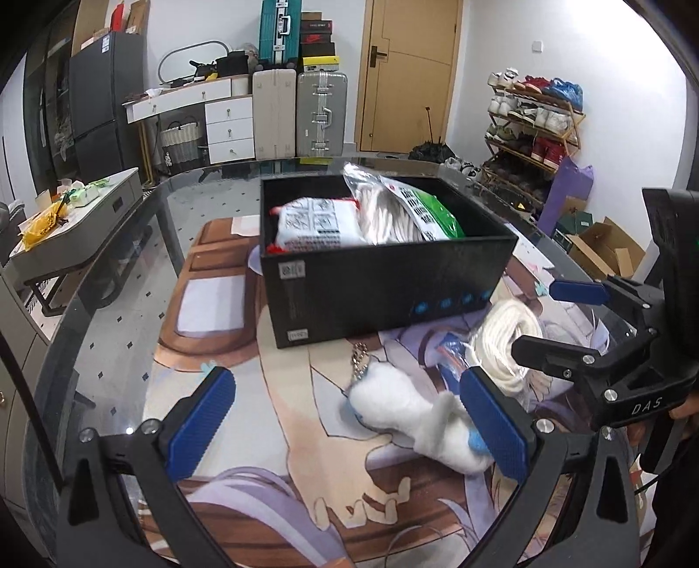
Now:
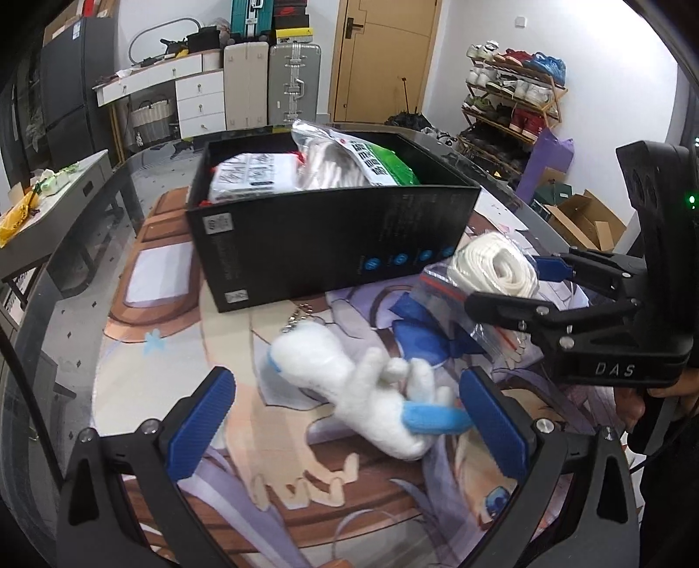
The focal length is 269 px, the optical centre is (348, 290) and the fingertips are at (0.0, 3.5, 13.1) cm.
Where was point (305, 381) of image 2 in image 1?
[388, 422]
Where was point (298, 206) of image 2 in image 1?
[367, 258]
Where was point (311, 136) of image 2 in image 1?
[363, 181]
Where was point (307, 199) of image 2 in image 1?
[376, 251]
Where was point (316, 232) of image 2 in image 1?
[379, 280]
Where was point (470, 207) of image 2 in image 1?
[509, 255]
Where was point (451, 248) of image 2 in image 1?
[489, 292]
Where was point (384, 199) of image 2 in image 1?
[438, 251]
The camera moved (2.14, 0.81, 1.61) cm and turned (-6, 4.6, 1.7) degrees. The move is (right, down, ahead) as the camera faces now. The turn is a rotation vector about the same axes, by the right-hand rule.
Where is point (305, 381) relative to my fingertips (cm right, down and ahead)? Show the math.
In image 1: (388, 422)
Lens distortion: too large to triangulate
Estimated depth ≈ 11.3 cm
Right of the camera ≈ -1.9 cm
Down from the camera ≈ 4.0 cm
Offset = (right, down, depth) - fingertips = (-1.9, 4.0, 11.3) - (0.0, 3.5, 13.1) = (-1.9, 0.5, -1.8) cm
If I closed now, would that point be between the fingertips? yes
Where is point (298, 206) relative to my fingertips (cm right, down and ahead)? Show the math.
In image 1: (367, 258)
Lens distortion: small
Without the rotation = (367, 258) rotated by (6, -4.6, -1.7) degrees = (344, 229)
Parallax in x = 344 - 298 = 46 px
Pixels from centre = 344 - 348 = -4 px
Depth = (focal length · move right - pixels from centre · move ahead) / parallax = (269 · 2.14 - (-4) · 1.61) / 46 = (575.66 - (-6.44)) / 46 = 582.1 / 46 = 12.7 cm
Right of the camera ≈ -2.5 cm
Down from the camera ≈ -4.1 cm
Offset = (right, down, depth) - fingertips = (-2.5, -4.1, 12.7) - (0.0, 3.5, 13.1) = (-2.5, -7.6, -0.4) cm
If I closed now, would that point be between the fingertips? no
